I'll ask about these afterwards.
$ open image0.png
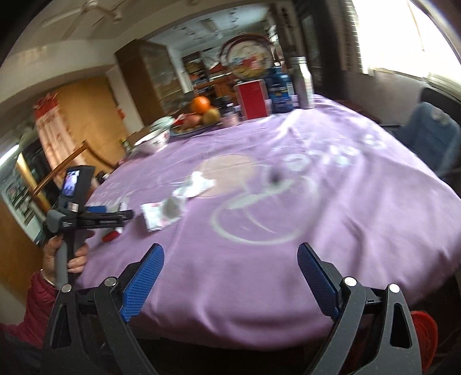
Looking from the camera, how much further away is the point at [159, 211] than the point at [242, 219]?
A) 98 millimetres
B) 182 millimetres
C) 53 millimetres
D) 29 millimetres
C

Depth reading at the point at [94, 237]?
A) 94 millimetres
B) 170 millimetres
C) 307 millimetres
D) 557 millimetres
C

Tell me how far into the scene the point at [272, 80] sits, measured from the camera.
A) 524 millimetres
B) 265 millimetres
A

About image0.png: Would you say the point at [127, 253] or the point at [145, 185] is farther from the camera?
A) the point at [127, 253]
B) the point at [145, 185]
B

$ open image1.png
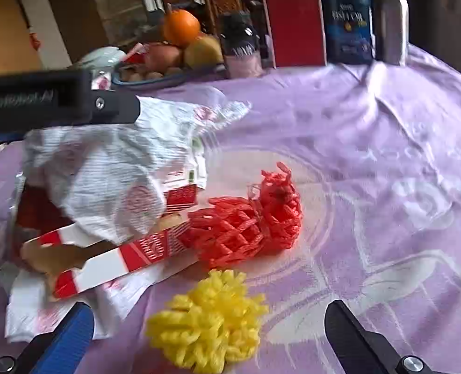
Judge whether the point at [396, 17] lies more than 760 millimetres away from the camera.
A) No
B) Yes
A

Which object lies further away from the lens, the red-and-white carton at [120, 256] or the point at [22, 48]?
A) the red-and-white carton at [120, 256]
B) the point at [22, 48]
B

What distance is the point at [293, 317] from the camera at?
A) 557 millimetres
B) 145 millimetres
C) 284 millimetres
B

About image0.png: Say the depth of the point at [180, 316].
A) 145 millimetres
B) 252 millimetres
A

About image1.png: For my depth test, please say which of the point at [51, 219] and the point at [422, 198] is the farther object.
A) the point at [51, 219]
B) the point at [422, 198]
B

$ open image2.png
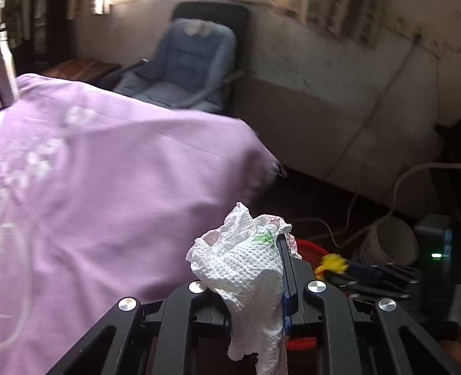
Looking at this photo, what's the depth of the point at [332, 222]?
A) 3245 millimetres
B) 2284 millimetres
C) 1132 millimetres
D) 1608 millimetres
C

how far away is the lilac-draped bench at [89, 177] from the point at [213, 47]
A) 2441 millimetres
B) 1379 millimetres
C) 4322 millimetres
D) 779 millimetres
D

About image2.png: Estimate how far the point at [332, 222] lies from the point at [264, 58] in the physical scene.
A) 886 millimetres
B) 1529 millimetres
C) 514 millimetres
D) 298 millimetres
A

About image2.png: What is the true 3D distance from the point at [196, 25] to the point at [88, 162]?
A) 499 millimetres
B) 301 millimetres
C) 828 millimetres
C

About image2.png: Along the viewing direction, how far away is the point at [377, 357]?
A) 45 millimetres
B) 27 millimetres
A

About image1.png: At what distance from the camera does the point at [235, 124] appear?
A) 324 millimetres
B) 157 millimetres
A

